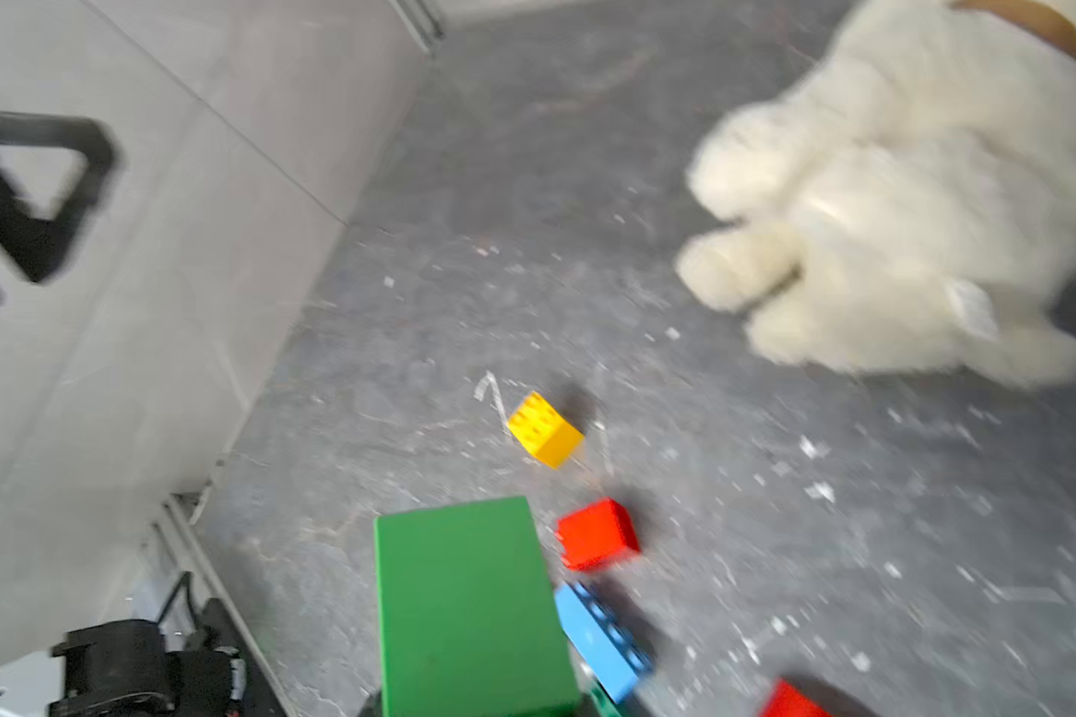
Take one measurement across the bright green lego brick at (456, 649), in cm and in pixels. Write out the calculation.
True span ≈ 3.1 cm
Opposite edges: (381, 660), (563, 634)
Apparent span = sqrt((563 - 381)^2 + (660 - 634)^2) = 184 px
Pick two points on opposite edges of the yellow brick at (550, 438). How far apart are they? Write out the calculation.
True span ≈ 4.8 cm
Opposite edges: (518, 408), (568, 455)
Apparent span = sqrt((568 - 518)^2 + (455 - 408)^2) = 69 px
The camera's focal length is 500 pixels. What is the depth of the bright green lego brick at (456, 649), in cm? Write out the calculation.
Depth = focal length * true span / apparent span = 500 * 3.1 / 184 = 8.4 cm
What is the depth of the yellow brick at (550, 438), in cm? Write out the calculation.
Depth = focal length * true span / apparent span = 500 * 4.8 / 69 = 34.8 cm
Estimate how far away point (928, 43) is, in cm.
21.2
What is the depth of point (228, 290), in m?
0.672
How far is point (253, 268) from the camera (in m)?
0.684
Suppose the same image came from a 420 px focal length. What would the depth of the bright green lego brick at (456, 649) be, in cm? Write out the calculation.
Depth = focal length * true span / apparent span = 420 * 3.1 / 184 = 7.1 cm
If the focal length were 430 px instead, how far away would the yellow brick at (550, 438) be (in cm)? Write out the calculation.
Depth = focal length * true span / apparent span = 430 * 4.8 / 69 = 29.9 cm
